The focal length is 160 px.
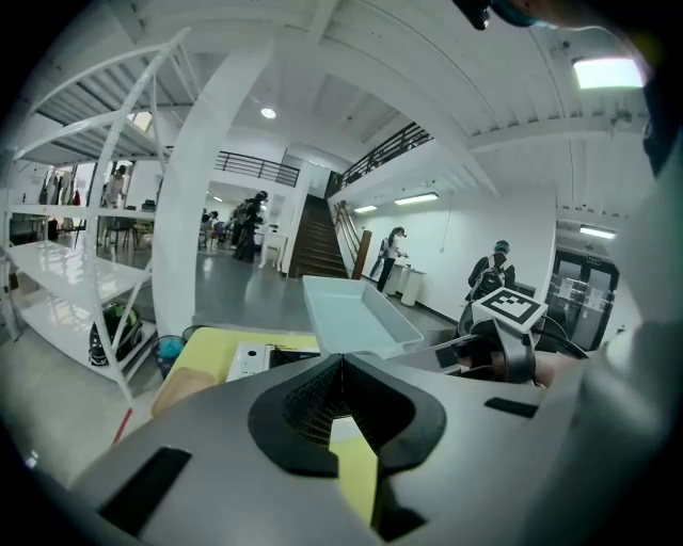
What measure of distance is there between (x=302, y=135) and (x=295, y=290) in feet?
21.764

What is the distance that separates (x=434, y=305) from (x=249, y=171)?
25.029ft

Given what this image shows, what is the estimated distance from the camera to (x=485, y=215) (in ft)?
7.155

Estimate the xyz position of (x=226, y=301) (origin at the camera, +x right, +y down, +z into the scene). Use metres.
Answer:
(-1.240, 0.290, 1.555)

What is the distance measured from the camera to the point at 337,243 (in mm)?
4481

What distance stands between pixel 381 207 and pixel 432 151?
2.784 m

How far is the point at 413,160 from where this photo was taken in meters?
2.344

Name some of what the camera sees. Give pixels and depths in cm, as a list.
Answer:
- pan [359,315]: 32.1 cm

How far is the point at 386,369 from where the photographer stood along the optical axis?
0.086 meters

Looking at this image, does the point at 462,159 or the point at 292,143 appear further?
the point at 292,143

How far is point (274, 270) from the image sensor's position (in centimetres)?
331.1

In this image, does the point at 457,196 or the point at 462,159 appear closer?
the point at 462,159

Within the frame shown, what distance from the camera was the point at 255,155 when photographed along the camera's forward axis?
5222 millimetres

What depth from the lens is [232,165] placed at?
16.384 feet

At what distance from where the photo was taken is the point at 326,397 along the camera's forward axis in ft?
0.285

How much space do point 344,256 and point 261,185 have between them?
15.269ft

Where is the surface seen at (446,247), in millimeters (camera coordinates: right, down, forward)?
(2133, -541, 2842)

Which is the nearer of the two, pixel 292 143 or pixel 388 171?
pixel 388 171
